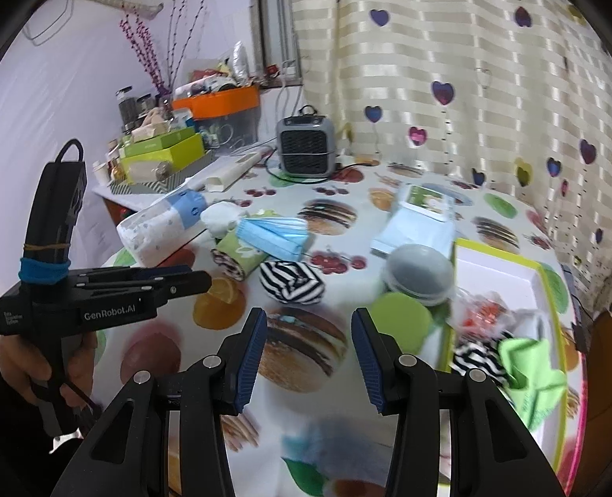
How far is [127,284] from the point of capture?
0.126 meters

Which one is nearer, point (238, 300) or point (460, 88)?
point (238, 300)

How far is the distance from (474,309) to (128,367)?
35.2 centimetres

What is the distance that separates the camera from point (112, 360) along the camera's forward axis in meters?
0.192

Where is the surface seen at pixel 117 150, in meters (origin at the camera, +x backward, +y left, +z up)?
(-0.619, 0.673, 0.353)

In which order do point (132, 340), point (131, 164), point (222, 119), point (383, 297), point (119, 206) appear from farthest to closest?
point (119, 206) → point (222, 119) → point (131, 164) → point (132, 340) → point (383, 297)

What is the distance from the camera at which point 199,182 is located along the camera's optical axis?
558mm

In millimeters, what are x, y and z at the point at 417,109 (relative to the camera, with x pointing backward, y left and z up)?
(-484, -275, 345)

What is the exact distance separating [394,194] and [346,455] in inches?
16.61

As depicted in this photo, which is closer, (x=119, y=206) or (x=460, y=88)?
(x=460, y=88)

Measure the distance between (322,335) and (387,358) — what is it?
0.152 meters

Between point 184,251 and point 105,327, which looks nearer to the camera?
point 105,327

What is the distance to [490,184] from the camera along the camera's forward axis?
0.476 meters

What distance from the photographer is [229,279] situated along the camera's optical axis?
11.36 inches

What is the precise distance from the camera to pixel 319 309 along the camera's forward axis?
0.248 metres

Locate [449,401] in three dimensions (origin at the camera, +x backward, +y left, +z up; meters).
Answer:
(-0.061, -0.050, -0.053)

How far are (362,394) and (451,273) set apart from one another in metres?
0.134

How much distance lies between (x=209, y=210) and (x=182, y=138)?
0.431 metres

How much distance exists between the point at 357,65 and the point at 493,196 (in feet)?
1.496

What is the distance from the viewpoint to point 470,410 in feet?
0.161

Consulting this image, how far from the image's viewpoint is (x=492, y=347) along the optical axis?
0.148 m

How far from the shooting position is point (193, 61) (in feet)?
1.805

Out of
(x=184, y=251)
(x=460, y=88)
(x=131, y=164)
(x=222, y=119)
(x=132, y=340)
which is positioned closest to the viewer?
(x=132, y=340)
